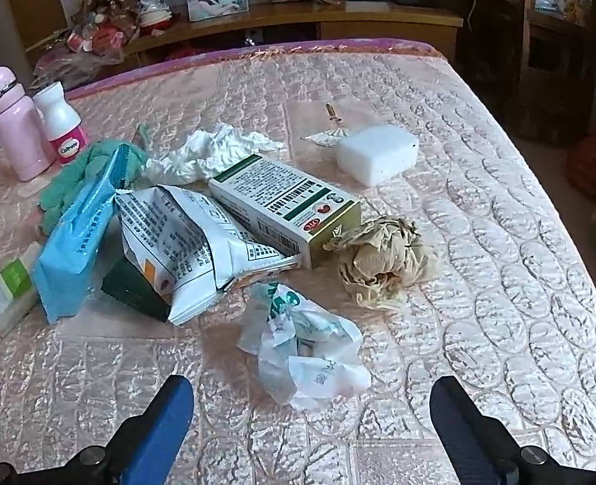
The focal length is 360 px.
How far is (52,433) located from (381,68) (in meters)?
0.57

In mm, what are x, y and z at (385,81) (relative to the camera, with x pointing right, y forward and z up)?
(116, 448, 221)

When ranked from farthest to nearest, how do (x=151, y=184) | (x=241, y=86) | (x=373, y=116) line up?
(x=241, y=86) → (x=373, y=116) → (x=151, y=184)

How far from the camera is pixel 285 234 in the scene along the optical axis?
219 mm

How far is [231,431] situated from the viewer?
0.525 ft

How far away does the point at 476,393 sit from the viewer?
158 millimetres

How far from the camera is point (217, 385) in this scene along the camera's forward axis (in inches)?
7.04

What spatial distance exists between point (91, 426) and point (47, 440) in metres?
0.04

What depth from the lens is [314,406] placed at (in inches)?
6.32

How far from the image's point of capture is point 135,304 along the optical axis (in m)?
0.20

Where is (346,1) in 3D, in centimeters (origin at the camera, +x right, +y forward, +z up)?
(19.5, 128.0, 103.5)

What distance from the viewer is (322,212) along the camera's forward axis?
0.729ft

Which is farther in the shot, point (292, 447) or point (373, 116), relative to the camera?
point (373, 116)

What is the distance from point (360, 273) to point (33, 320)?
9.68 inches

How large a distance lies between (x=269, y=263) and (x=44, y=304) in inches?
5.76

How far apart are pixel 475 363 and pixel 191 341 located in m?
0.16

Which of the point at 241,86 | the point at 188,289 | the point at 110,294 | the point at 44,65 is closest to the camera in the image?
the point at 188,289

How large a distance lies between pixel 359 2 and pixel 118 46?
0.99 metres

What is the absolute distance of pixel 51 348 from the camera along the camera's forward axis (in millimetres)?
203

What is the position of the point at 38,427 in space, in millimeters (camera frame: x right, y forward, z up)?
(-167, 162, -110)

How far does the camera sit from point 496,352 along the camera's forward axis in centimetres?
17.4

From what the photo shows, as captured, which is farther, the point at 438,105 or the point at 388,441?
the point at 438,105

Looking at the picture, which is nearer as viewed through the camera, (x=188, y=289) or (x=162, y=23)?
(x=188, y=289)
